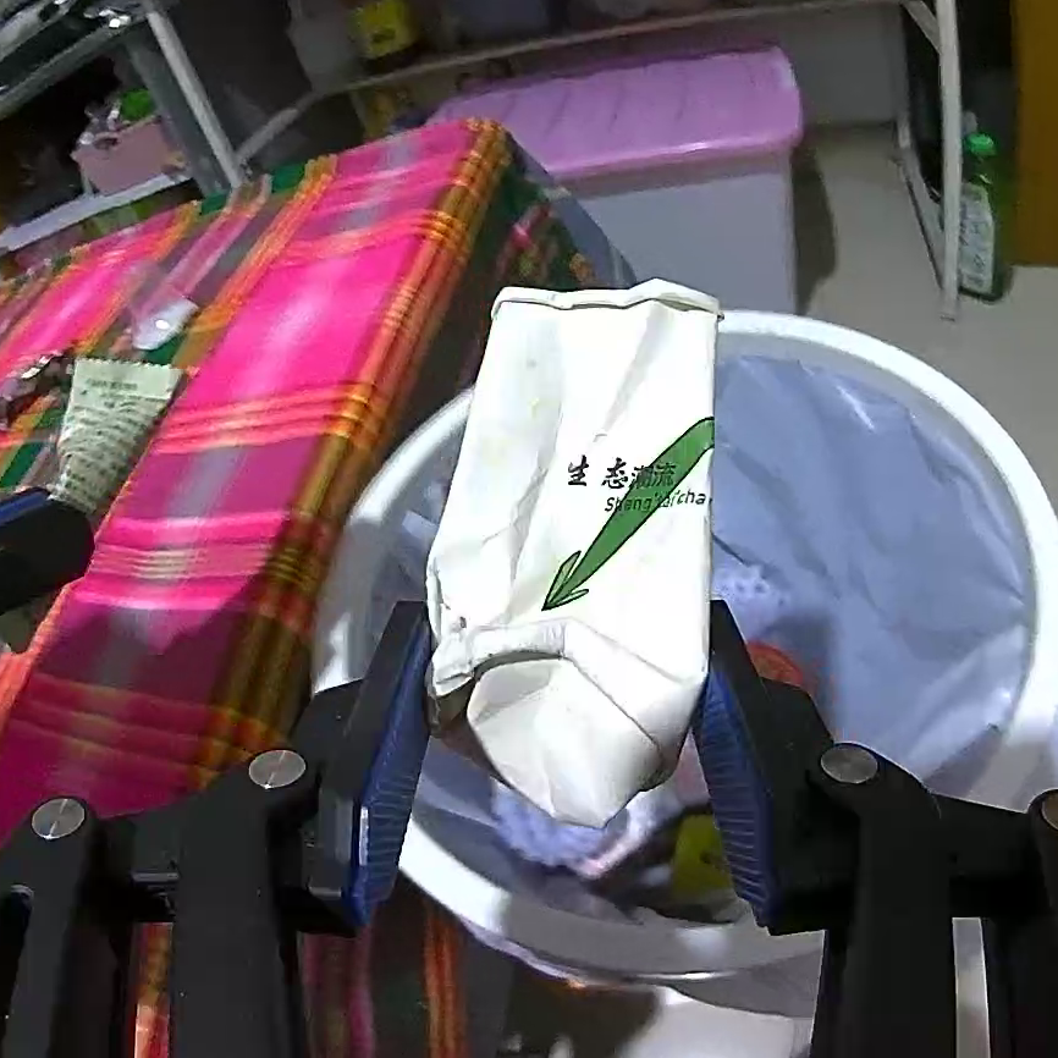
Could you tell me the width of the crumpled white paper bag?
4.4 cm
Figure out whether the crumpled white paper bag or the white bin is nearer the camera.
the crumpled white paper bag
